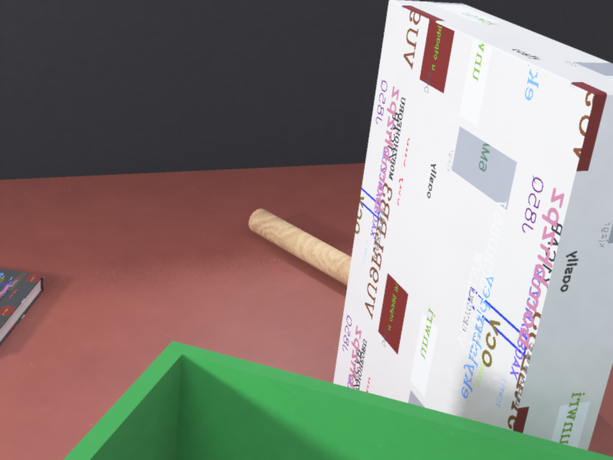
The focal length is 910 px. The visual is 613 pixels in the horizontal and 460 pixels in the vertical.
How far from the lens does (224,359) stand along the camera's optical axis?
0.38m

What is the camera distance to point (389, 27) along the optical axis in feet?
1.84

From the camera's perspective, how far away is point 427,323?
1.755 feet

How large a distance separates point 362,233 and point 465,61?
164 mm

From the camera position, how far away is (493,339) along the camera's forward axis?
471mm

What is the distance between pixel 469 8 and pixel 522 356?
231 millimetres

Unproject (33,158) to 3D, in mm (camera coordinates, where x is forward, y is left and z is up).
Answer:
(986, 295, 77)

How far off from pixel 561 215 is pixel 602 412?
0.33 metres

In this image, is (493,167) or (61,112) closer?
(493,167)

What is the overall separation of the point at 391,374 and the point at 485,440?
226mm

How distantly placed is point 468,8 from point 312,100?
544 mm

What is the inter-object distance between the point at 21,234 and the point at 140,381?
0.54 metres

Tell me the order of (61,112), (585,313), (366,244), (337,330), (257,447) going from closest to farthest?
1. (257,447)
2. (585,313)
3. (366,244)
4. (337,330)
5. (61,112)

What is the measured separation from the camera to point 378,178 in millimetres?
585

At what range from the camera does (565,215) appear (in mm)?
413

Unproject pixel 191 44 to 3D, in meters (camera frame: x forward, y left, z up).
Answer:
(1.007, 0.127, 0.205)

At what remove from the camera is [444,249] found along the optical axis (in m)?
0.51

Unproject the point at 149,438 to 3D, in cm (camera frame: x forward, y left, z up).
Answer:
(36.9, 6.3, -8.4)

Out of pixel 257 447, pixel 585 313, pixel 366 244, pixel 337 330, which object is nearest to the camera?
pixel 257 447

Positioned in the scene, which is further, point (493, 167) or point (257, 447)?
point (493, 167)

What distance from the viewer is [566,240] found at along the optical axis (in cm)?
41.9

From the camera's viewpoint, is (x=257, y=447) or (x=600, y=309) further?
(x=600, y=309)

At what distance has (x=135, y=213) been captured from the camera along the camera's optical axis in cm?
93.9
